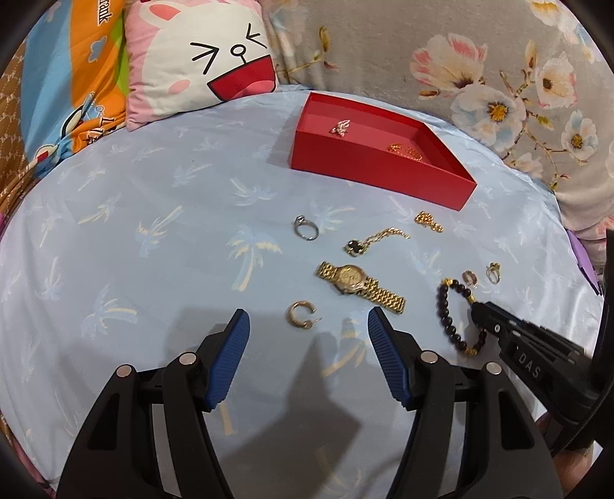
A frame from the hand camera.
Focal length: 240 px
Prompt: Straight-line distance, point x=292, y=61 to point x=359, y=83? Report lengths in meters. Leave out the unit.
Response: 0.185

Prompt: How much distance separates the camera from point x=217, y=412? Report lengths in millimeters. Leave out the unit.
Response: 99

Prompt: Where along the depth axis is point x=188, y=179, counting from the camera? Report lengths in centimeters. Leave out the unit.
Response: 22.1

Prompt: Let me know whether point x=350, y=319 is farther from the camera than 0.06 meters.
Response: yes

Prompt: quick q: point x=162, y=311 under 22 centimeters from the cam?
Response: yes

